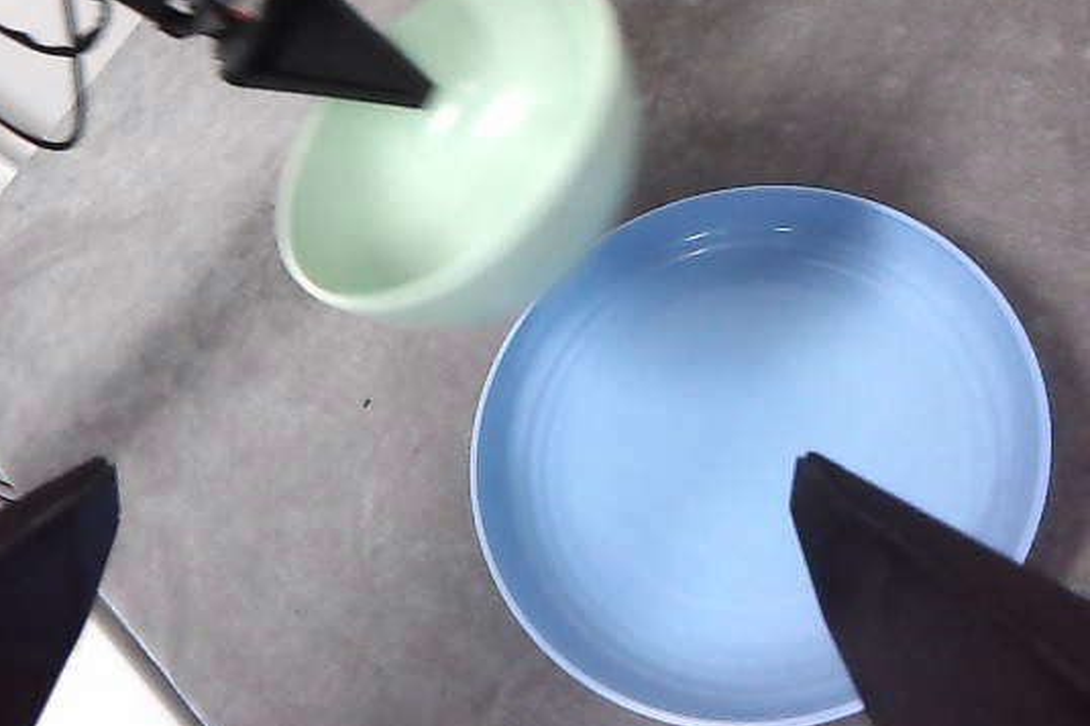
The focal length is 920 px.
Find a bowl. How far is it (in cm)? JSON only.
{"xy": [459, 153], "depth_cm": 39.6}
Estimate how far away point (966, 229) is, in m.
0.342
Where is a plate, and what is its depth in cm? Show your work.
Position in the image: (765, 453)
Edge pixels: (540, 649), (969, 257)
Size in the image = √((969 − 540)² + (649 − 257)²) = 581 px
Real size ≈ 19.6 cm
Depth = focal length × real size ÷ size in the image = 920 × 19.6 ÷ 581 = 31.0 cm
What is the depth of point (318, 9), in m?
0.347
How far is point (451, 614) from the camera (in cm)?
36.7
